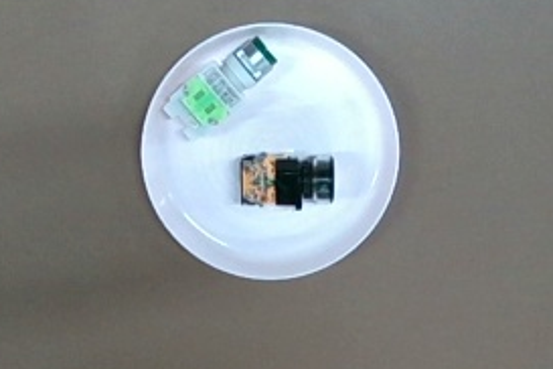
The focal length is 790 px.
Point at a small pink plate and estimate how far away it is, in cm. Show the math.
Position in the image: (323, 240)
Edges: (140, 152), (400, 152)
Size in the image = 400 - 140 = 260 px
Physical size ≈ 18.6 cm
Distance from the camera = focal length · physical size / size in the image = 790 · 18.6 / 260 = 56.5 cm
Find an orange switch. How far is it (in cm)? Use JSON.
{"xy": [286, 177], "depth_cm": 55.2}
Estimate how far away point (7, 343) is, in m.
0.614
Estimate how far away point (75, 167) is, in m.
0.580
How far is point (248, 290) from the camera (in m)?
0.601
